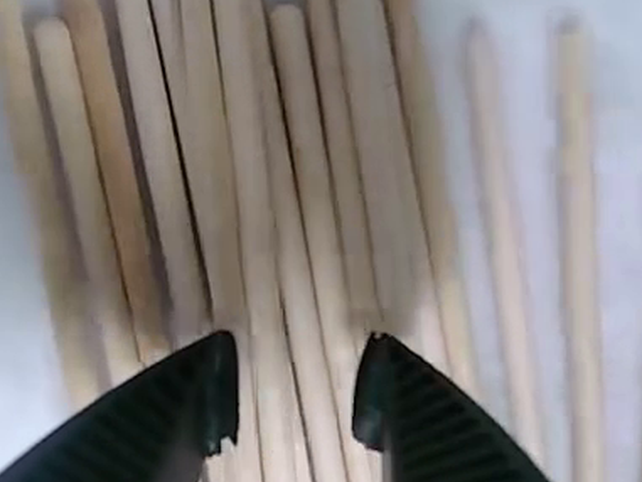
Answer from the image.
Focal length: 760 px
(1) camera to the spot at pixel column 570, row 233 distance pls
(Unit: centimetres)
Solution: 14.6 centimetres
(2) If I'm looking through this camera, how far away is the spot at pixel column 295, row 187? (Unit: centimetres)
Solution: 13.4 centimetres
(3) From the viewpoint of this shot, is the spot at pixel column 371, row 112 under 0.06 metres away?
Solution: no
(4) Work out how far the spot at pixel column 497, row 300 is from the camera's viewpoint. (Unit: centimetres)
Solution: 14.6 centimetres
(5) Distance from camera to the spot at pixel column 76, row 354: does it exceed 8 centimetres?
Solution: yes
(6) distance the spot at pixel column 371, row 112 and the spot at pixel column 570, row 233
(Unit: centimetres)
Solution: 4.6 centimetres
